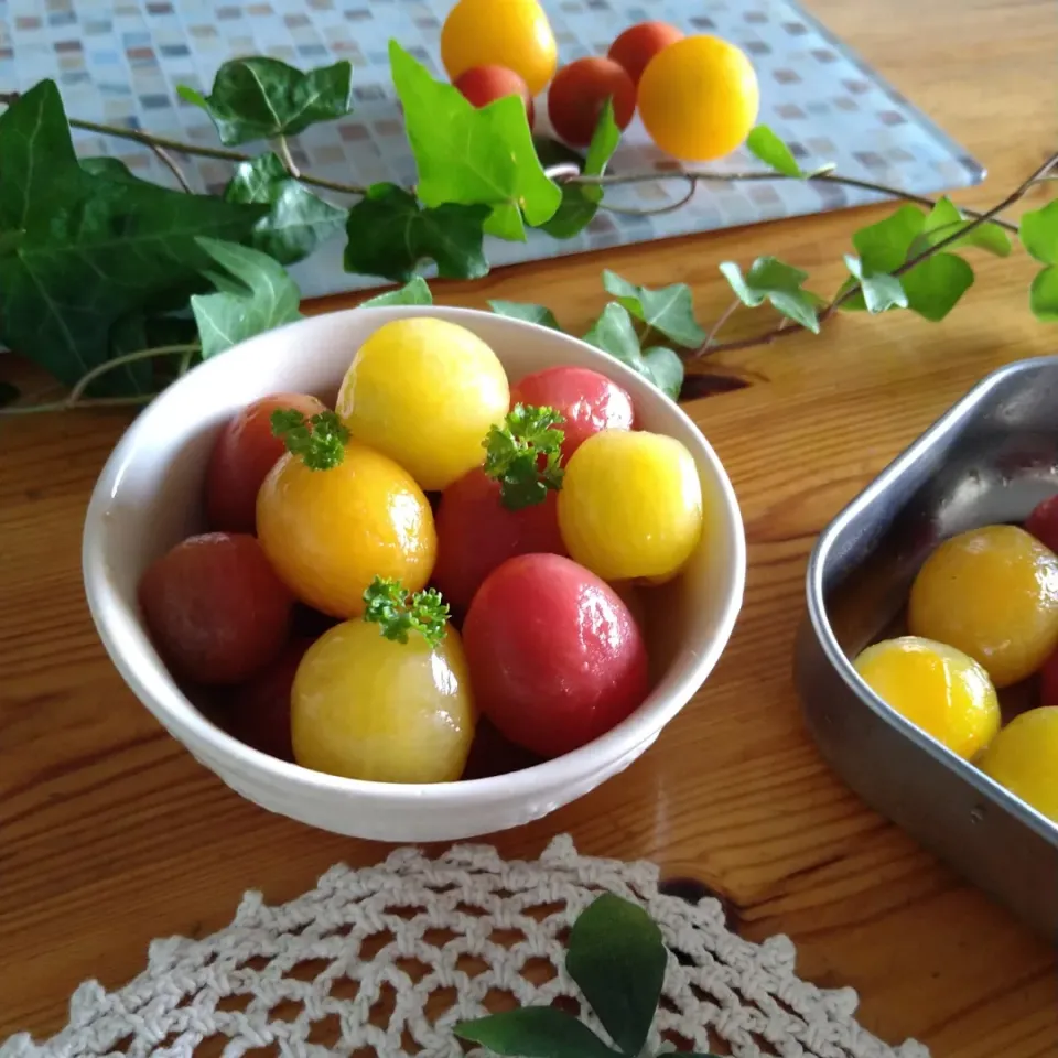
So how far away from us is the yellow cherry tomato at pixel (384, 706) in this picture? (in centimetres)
Depth: 27.4 cm.

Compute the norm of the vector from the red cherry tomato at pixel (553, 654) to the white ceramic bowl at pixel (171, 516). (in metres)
It's about 0.084 m.

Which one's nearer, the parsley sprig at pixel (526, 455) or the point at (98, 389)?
The closer one is the parsley sprig at pixel (526, 455).

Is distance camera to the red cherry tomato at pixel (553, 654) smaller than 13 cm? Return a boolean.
false

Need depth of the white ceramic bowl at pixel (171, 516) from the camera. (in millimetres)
About 314 mm from the camera.

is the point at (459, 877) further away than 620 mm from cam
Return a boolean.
false

